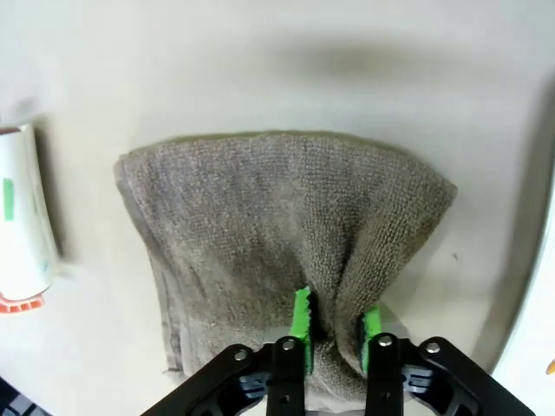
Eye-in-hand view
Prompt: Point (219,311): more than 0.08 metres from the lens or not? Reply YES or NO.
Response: YES

